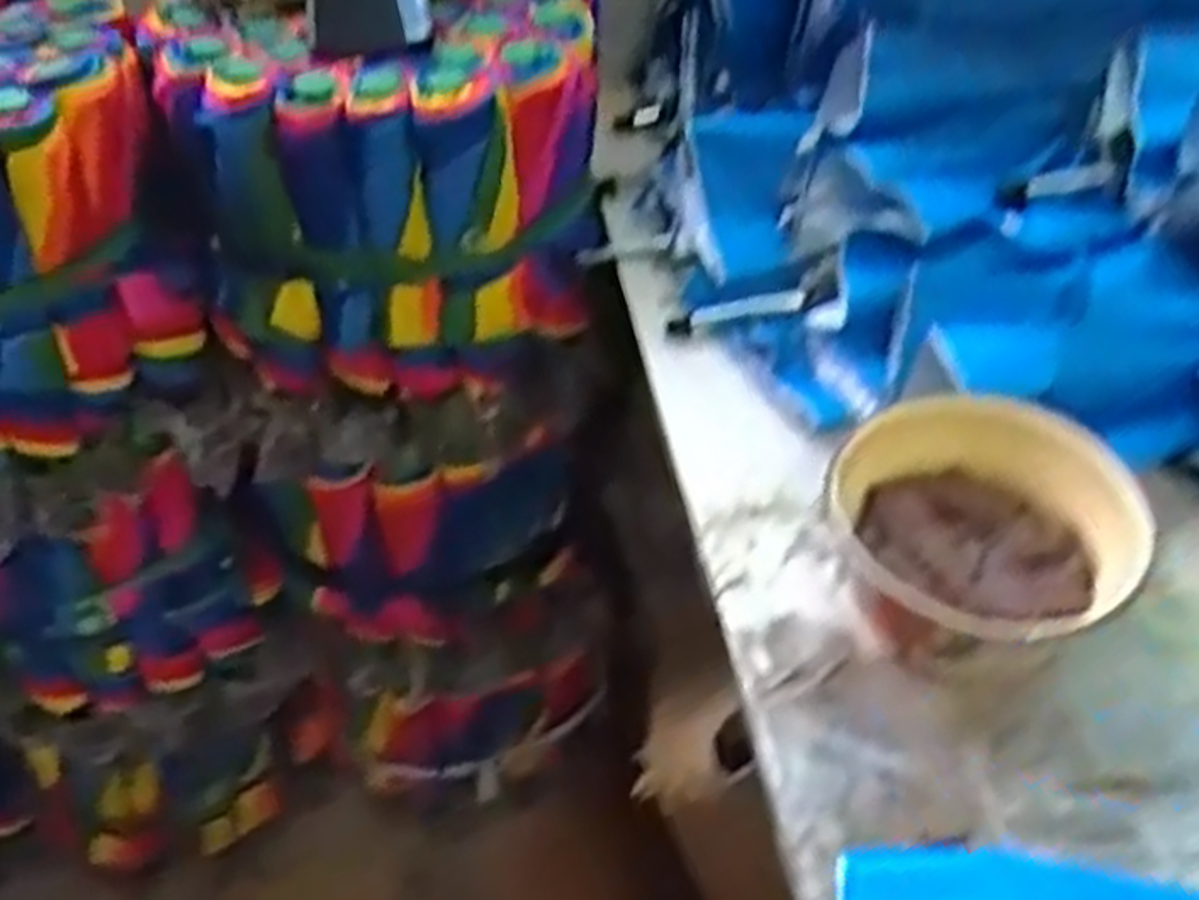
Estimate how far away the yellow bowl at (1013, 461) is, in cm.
57.3
